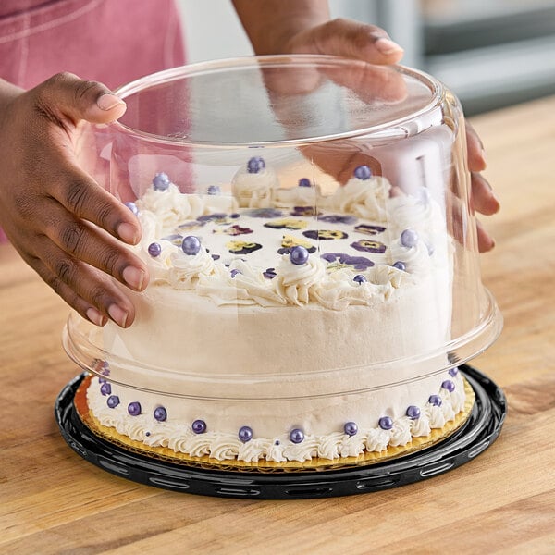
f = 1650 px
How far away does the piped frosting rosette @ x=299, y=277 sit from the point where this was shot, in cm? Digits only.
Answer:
99.5
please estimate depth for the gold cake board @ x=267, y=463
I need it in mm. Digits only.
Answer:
1021
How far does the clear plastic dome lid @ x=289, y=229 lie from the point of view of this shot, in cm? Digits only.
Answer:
108.0
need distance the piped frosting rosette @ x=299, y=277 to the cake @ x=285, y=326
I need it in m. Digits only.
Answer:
0.031
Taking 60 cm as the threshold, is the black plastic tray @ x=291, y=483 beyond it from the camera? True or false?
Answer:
True
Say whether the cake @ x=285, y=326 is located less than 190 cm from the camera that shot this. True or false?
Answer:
True
